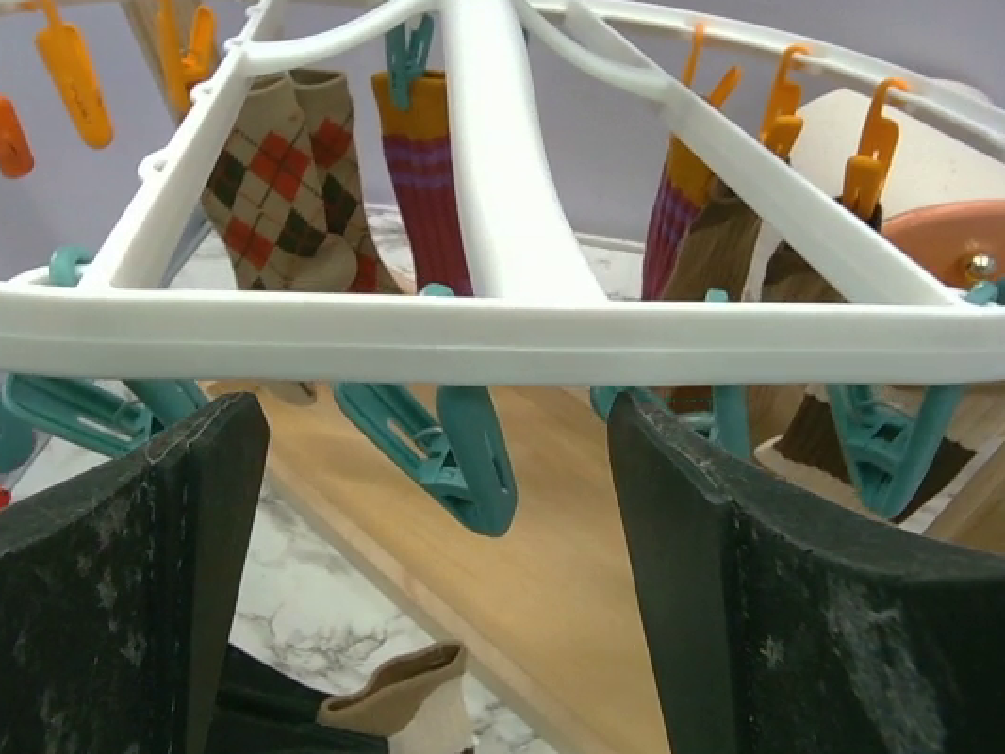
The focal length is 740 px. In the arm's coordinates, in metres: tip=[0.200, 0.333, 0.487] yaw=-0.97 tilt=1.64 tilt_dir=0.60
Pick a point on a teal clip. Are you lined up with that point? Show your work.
Teal clip: pixel (464, 462)
Spot straight below the gripper: (436, 438)
Offset right in the image ≈ 0.006 m
Offset up in the image ≈ -0.003 m
Image right, in the arm's axes = (cos(yaw), sin(yaw)) = (cos(-0.97), sin(-0.97)) = (0.565, -0.825)
Image up, in the arm's axes = (-sin(yaw), cos(yaw)) = (0.825, 0.565)
Move = offset right × image right + offset up × image up = 0.006 × (0.565, -0.825) + (-0.003) × (0.825, 0.565) = (0.001, -0.007) m
Goal = tip + move = (0.200, 0.333) + (0.001, -0.007) = (0.201, 0.326) m
Length of the move = √(0.001² + (-0.007)²) = 0.007 m
Lined up (within 0.02 m)? 0.007 < 0.02, so yes
